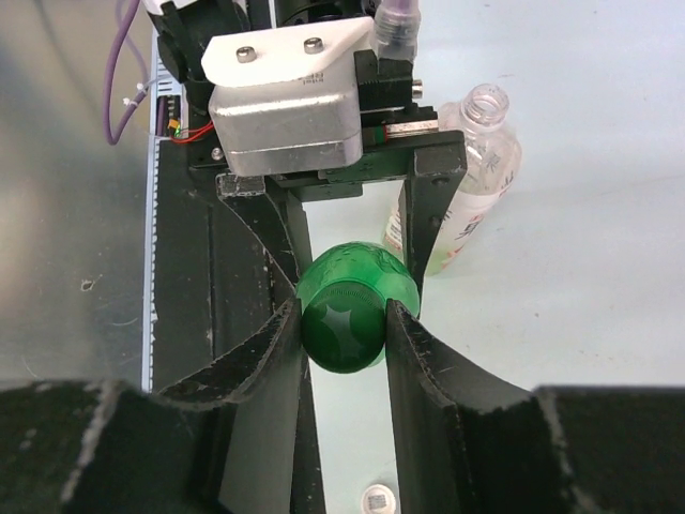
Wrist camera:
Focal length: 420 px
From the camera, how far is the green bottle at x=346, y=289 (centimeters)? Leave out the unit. 14.4
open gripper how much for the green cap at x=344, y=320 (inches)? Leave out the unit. 0.9
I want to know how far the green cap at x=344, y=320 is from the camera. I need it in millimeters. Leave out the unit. 138
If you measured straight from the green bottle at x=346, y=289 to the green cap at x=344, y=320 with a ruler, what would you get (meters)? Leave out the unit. 0.011
